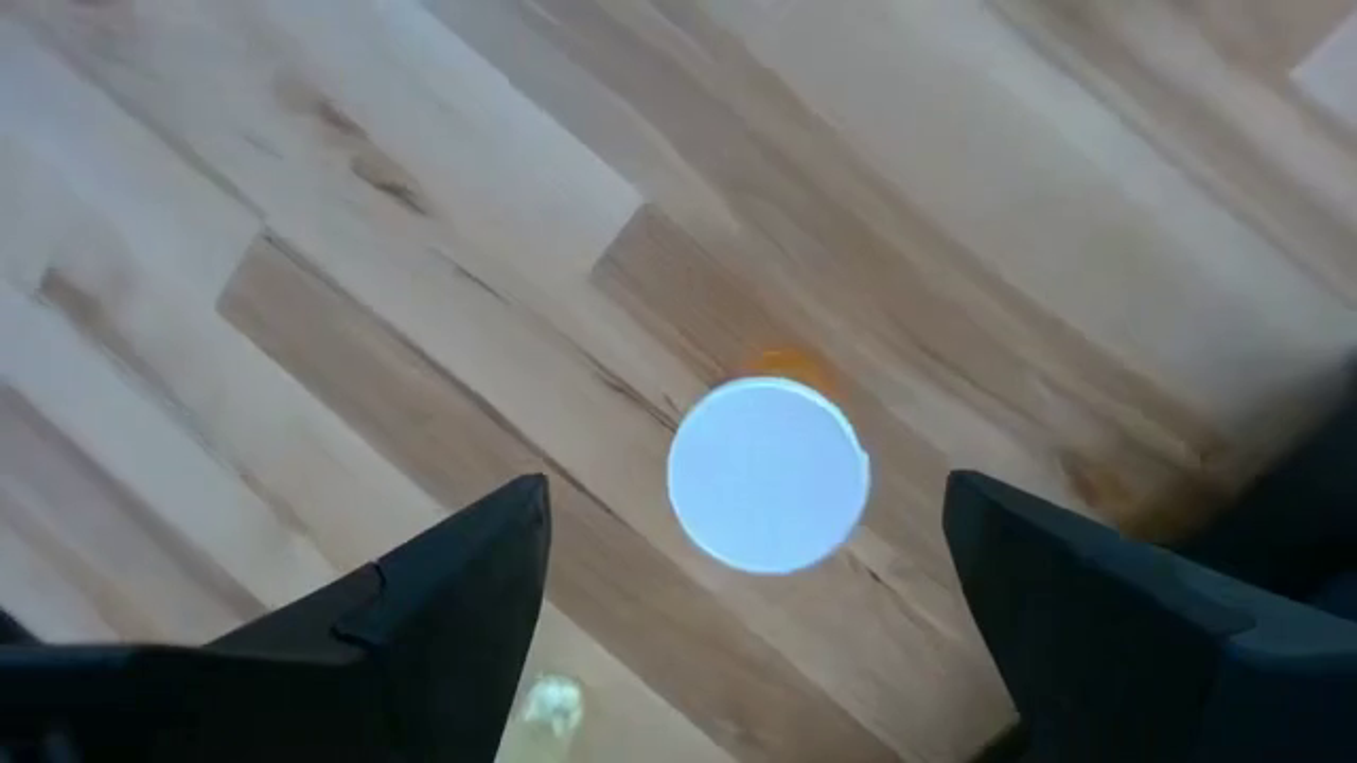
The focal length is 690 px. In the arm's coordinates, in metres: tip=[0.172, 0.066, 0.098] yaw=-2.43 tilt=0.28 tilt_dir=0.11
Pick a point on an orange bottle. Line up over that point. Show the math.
Orange bottle: pixel (768, 471)
Going straight down, the gripper lands at: (787, 427)
Gap right in the picture ≈ -0.004 m
Gap up in the picture ≈ -0.010 m
Picture right, in the arm's axes = (cos(yaw), sin(yaw)) = (cos(-2.43), sin(-2.43)) = (-0.757, -0.653)
Picture up, in the arm's axes = (-sin(yaw), cos(yaw)) = (0.653, -0.757)
Move = gap right × picture right + gap up × picture up = -0.004 × (-0.757, -0.653) + (-0.010) × (0.653, -0.757) = (-0.004, 0.010) m
New position = tip + move = (0.172, 0.066) + (-0.004, 0.010) = (0.168, 0.076) m
Length of the move = √((-0.004)² + 0.010²) = 0.011 m
Already lined up (within 0.02 m)? 0.011 < 0.02, so yes
